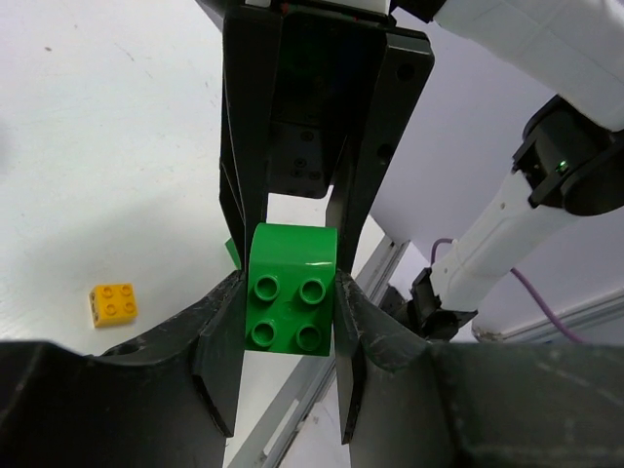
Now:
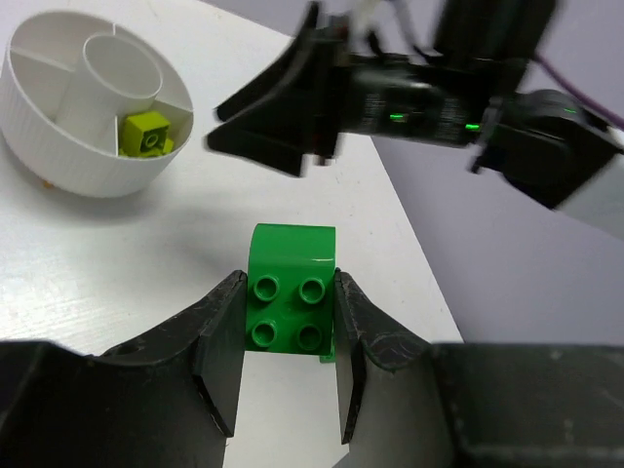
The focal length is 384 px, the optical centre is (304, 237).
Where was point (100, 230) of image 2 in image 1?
out of view
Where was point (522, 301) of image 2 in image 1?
[424, 177]
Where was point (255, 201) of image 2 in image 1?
[124, 143]
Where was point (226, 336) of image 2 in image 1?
on the gripper
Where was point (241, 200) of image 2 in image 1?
[105, 145]
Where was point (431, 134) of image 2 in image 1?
moved
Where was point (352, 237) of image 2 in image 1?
hidden
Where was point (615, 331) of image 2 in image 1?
[504, 178]
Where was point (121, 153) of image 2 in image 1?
out of view
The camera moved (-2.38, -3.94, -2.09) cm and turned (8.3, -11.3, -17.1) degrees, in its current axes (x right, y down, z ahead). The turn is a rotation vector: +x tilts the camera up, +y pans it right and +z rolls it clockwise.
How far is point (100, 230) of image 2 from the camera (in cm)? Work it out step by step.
Match in image 1: out of view, so can't triangulate
Depth ≈ 36.3 cm
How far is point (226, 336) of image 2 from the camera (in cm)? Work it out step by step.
Match in image 1: it moves with the camera, so can't triangulate
Depth ≈ 10.1 cm
